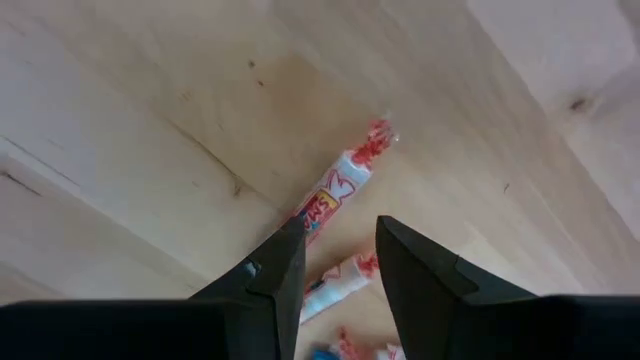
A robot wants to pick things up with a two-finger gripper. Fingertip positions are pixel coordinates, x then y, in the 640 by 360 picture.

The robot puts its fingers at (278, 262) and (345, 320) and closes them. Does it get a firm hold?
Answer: Yes

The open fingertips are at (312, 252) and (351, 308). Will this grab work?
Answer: Yes

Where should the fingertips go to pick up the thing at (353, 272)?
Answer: [[250, 311], [428, 248]]

